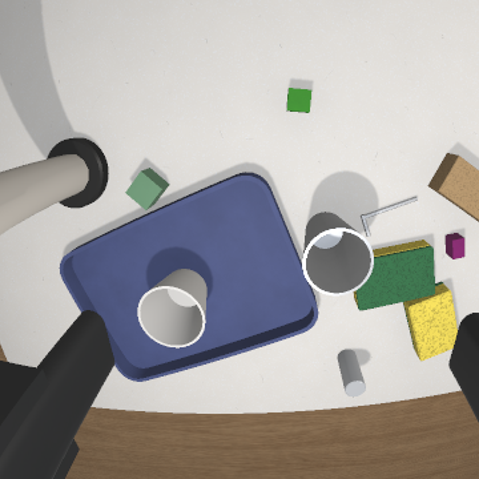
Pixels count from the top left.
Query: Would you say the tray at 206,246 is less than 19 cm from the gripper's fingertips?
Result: No.
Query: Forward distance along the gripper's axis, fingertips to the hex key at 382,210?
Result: 34.4 cm.
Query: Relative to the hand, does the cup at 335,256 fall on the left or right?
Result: Right.
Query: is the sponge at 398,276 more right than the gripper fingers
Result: Yes.
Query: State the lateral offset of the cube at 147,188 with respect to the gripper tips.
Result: Left 15.5 cm.
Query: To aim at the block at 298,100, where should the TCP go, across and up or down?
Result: Right 1.7 cm, up 7.2 cm.
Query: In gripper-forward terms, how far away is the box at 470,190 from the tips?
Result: 31.7 cm.
